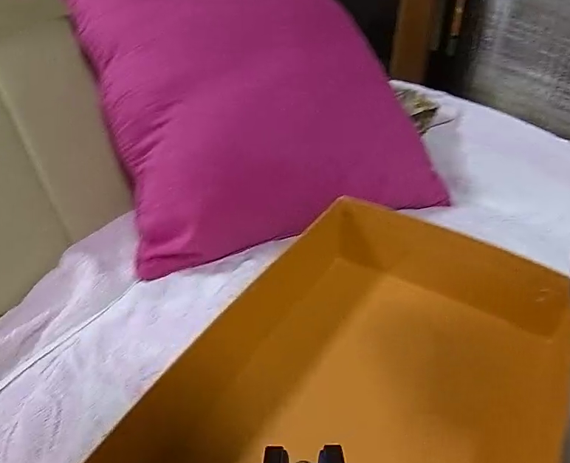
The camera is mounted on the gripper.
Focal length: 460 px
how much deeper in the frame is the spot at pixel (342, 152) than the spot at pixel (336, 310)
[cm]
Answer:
10.4 centimetres
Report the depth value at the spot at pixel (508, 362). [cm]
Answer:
28.7 centimetres
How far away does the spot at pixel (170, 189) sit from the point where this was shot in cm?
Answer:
36.7 centimetres
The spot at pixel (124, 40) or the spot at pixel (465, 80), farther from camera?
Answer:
The spot at pixel (465, 80)
